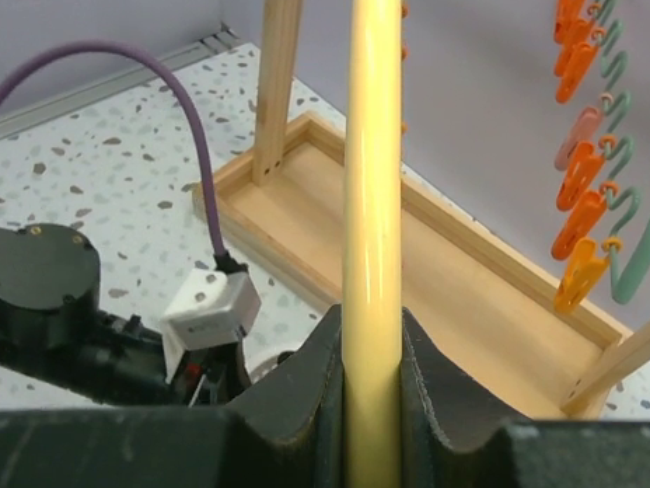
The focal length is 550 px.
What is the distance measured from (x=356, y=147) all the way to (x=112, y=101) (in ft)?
2.787

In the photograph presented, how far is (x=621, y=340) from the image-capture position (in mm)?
686

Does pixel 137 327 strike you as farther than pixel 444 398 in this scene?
Yes

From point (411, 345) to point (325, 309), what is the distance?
1.904 feet

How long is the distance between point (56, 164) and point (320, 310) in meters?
0.414

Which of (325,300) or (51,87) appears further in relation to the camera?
(51,87)

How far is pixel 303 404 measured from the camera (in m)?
0.083

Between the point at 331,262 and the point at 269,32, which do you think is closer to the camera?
the point at 269,32

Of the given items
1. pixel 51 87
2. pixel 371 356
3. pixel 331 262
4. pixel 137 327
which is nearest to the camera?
pixel 371 356

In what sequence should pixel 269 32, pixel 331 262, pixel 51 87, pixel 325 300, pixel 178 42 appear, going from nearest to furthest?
pixel 269 32, pixel 325 300, pixel 331 262, pixel 51 87, pixel 178 42

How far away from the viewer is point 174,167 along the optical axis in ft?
2.660

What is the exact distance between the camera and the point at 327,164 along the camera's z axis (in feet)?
2.794

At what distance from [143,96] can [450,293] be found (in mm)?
561

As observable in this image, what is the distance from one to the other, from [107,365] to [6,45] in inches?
25.28

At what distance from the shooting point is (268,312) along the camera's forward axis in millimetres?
695

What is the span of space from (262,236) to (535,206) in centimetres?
37.7

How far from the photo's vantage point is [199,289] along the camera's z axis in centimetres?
33.2

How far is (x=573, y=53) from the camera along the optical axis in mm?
518

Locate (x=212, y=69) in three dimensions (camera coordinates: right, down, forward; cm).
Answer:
(-18.8, -29.4, 95.1)

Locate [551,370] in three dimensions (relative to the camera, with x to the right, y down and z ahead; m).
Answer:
(0.296, 0.166, 0.694)

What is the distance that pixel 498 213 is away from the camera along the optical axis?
0.804 metres

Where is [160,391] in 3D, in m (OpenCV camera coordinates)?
(-0.104, 0.094, 0.358)

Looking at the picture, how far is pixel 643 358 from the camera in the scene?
0.529 m
